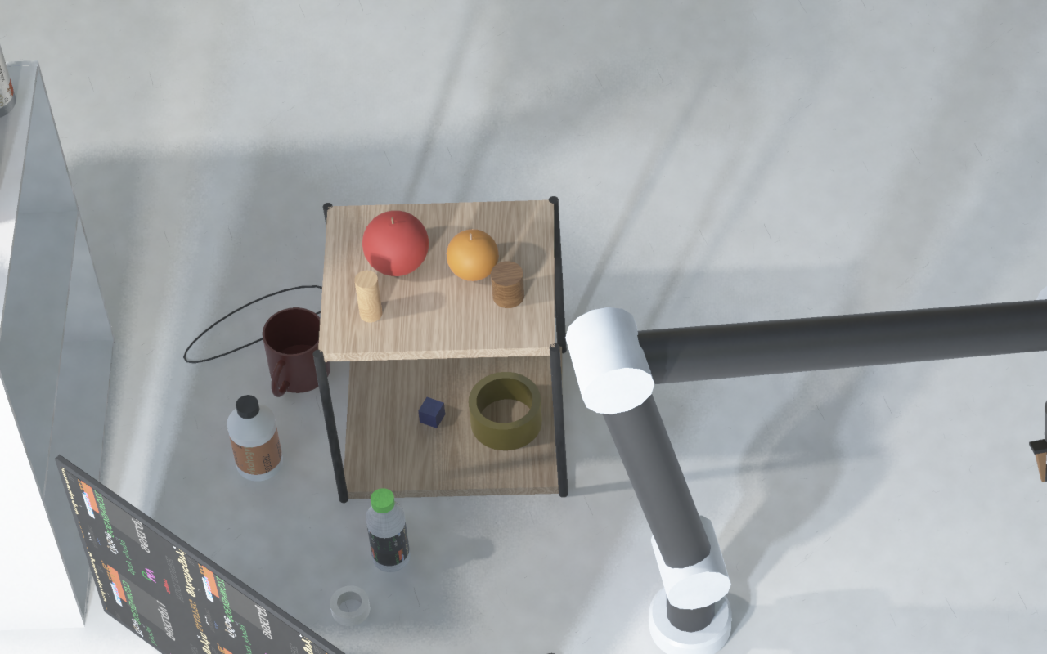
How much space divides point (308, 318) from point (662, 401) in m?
0.502

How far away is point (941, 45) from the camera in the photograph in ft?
12.908

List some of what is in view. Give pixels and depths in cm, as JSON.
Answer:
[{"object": "block", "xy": [431, 412], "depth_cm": 349.3}]

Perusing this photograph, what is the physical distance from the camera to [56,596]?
3.297 meters

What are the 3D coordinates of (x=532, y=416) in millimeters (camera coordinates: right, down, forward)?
(13, 120, 3453)

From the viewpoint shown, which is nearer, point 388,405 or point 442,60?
point 388,405

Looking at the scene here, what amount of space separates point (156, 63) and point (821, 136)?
3.371 ft

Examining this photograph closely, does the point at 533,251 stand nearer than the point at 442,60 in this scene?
Yes

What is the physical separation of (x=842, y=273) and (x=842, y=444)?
0.299 metres

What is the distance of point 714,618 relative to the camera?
327.8 cm

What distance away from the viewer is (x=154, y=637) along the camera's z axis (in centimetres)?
320.6

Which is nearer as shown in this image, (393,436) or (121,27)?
(393,436)

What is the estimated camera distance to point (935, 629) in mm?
3293

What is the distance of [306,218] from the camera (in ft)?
12.390

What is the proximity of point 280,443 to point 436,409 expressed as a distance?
21.5 centimetres

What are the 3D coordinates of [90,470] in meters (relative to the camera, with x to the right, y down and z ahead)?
(-0.587, 0.194, 3.502)

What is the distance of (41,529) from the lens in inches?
125.12

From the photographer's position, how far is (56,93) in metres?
3.959
